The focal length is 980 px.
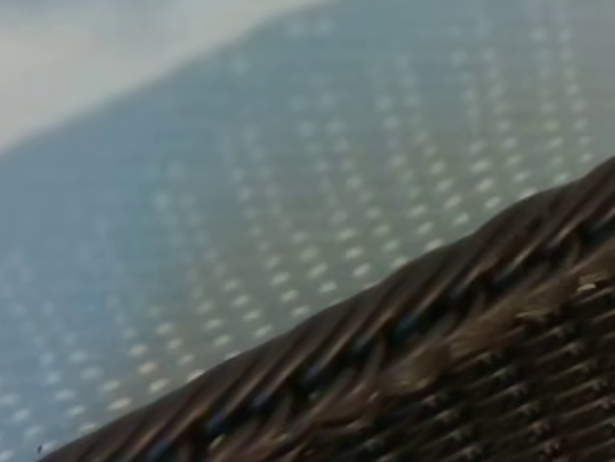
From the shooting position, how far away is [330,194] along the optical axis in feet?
0.730

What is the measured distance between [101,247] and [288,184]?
0.043 meters

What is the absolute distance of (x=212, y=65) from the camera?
0.216 meters

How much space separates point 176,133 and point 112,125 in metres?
0.014

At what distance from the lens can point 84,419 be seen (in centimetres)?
20.9

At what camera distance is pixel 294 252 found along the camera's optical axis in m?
0.221

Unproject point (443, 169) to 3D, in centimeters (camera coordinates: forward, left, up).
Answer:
(23.0, -3.2, 1.5)

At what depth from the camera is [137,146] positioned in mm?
212

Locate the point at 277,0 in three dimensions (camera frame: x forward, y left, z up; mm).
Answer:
(219, 7, 52)

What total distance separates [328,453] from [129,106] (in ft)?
0.287

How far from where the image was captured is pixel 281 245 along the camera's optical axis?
0.722 feet

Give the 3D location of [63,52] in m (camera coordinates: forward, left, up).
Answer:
(0.208, 0.051, 0.038)

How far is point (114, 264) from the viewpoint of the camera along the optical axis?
0.211 metres

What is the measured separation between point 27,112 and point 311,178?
62mm

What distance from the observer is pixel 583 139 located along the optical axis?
23.9 cm

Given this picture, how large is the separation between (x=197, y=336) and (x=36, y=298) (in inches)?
1.35

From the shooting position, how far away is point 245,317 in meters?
0.218
